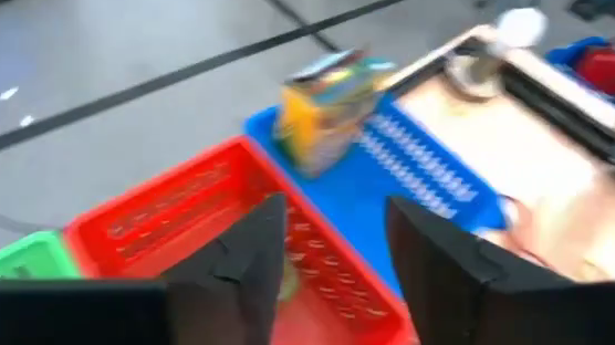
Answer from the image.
**Question:** Please find the distance between the blue basket at <396, 164> and the gripper's fingertips. Report lengths in inches. Digits only.
**Answer:** 7.7

**Question:** distance from fingertips to the green basket at <34, 258>? Report lengths in inches. Digits only.
**Answer:** 6.4

**Question:** how far sideways is the red basket at <141, 233> from the tool tip
Report lengths in inches.
**Answer:** 4.3 left

**Question:** Robot, how far forward along the gripper's pointing direction is the red basket at <141, 233> from your fingertips? Report lengths in inches. Digits only.
**Answer:** 3.4

